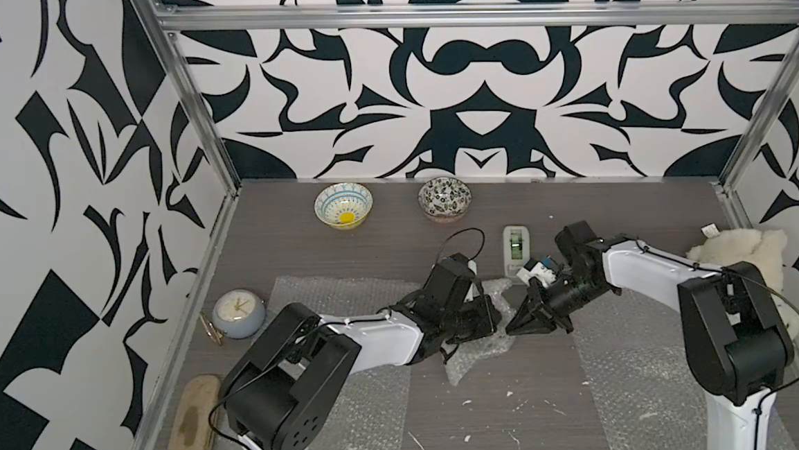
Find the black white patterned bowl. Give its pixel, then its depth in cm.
(444, 200), 116.4 cm
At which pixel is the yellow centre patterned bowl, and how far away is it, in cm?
(344, 206), 116.3 cm
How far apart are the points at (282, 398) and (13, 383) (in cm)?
42.3
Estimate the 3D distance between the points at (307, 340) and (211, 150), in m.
0.785
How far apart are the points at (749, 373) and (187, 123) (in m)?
1.095
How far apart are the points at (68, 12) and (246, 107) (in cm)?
38.2
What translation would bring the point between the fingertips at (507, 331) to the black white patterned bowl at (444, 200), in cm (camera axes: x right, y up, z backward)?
-11.8, 24.7, -24.2
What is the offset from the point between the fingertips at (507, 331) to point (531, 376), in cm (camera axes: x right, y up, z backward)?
4.4, -8.0, -0.9
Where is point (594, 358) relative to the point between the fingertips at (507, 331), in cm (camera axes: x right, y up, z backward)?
16.1, -5.3, -3.0
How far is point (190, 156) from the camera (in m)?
1.118
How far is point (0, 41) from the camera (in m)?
0.641
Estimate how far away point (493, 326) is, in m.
0.843
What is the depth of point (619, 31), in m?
0.994
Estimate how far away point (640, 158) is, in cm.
123.6
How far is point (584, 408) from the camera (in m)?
0.897
